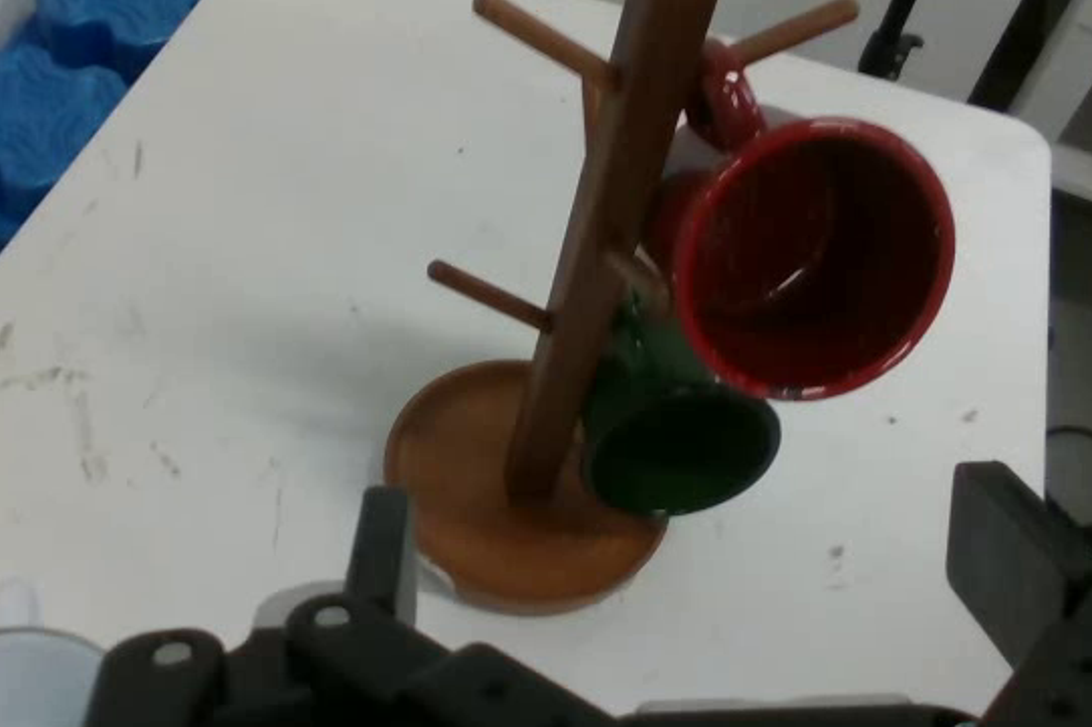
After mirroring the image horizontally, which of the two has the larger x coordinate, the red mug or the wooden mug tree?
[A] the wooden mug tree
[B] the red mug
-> [A] the wooden mug tree
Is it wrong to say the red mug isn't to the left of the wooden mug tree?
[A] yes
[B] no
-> [B] no
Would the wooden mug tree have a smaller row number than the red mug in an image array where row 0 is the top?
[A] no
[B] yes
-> [A] no
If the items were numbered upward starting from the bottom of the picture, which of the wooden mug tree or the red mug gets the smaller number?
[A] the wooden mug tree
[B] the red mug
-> [A] the wooden mug tree
